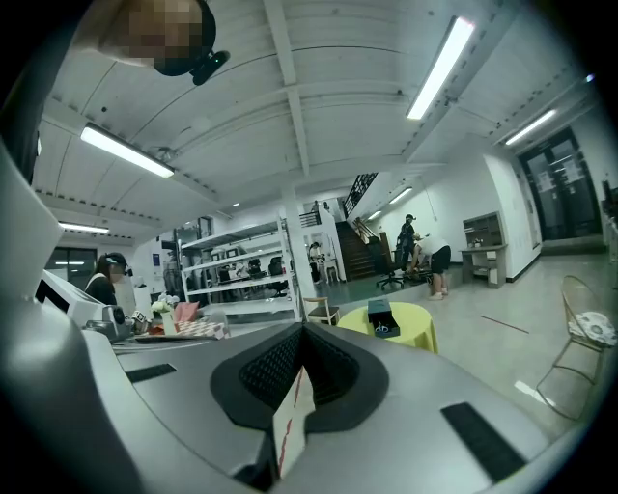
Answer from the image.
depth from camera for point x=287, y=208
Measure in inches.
That's 95.2 in.
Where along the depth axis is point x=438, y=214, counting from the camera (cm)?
About 289.0 cm from the camera.
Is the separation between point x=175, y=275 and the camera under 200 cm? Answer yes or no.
No.
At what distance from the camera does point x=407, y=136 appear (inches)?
Point x=407, y=136 sits about 68.8 in away.
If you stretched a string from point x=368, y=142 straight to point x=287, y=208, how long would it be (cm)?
It's about 172.9 cm.
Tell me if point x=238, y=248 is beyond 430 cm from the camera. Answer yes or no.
No.
